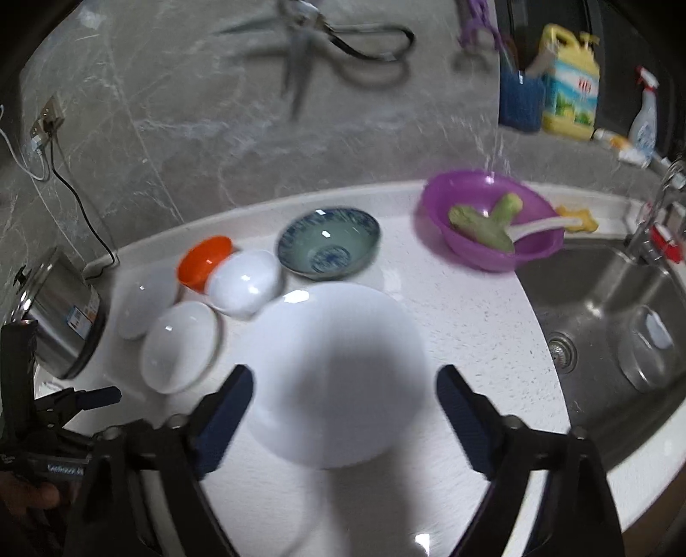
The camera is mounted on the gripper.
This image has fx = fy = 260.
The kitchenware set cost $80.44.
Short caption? Dishes and vegetables on a kitchen counter
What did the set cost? $80.44
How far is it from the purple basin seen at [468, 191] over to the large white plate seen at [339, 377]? 13.3 in
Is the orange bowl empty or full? It looks empty
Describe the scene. A white kitchen counter runs along a grey marbled wall, with several bowls and a big round white dish set out on it. A purple basin holding green vegetables sits beside a metal sink on the right, and a silver pot stands on the left. Dark gripper parts reach in from the bottom of the view.
